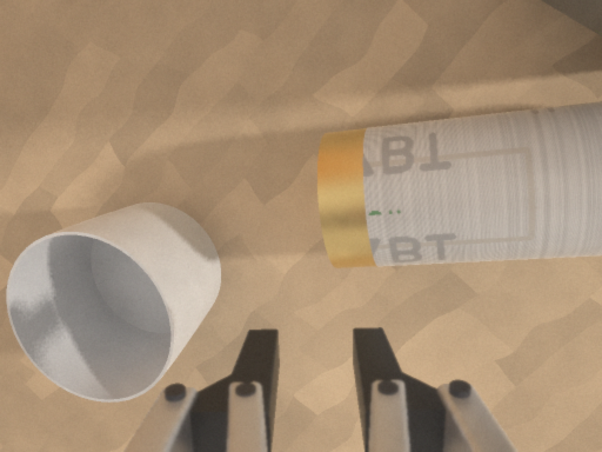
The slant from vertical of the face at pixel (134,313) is 90 deg.
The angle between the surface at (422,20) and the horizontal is 0 deg.
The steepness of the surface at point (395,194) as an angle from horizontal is 14 deg.
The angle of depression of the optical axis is 69 deg.
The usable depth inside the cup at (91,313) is 4.9 cm.
